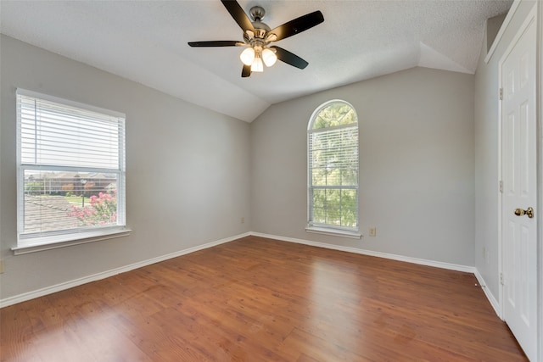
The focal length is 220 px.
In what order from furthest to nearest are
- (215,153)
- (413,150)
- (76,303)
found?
(215,153) > (413,150) > (76,303)

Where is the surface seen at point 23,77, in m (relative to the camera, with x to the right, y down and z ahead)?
(-2.47, -1.03, 2.18)

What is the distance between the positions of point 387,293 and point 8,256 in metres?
3.74

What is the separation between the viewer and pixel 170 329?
5.74 feet

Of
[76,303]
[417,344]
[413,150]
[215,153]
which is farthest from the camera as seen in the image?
[215,153]

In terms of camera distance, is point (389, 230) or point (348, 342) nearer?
point (348, 342)

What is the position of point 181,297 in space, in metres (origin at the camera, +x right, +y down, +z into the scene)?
(-0.93, 1.19, 2.24)

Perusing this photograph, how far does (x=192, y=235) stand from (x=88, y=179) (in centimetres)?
168

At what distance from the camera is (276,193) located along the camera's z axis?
14.8ft

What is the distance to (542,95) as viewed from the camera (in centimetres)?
124

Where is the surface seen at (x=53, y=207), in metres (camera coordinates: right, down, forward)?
(-2.38, 0.29, 2.39)

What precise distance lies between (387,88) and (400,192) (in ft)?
5.10

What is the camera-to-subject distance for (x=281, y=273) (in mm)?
2803

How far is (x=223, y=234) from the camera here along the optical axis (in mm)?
4312

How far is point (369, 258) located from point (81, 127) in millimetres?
4216

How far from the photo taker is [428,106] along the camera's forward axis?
298 cm

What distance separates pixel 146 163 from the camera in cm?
315

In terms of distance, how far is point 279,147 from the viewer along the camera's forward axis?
14.7 feet

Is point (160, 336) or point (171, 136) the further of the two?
point (171, 136)

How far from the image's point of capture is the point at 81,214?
2.61 m

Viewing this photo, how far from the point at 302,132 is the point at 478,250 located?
299cm

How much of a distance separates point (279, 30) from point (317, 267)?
2.74m

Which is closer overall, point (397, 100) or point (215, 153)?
point (397, 100)
